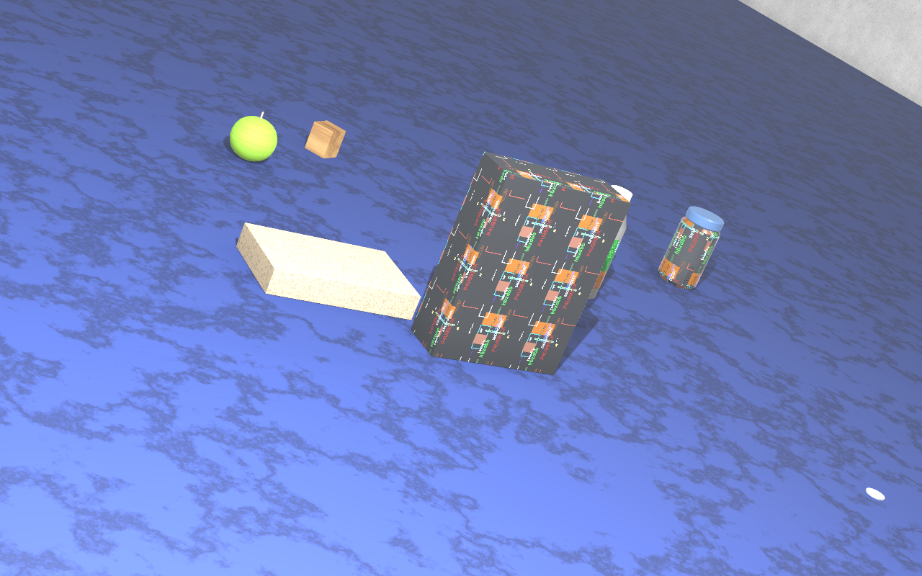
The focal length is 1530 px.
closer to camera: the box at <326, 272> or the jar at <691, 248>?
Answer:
the box
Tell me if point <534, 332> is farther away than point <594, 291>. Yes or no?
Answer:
no
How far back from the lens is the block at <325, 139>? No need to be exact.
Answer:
~2.1 m
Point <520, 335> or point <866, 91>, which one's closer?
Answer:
point <520, 335>
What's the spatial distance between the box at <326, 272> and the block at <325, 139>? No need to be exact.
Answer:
~0.5 m
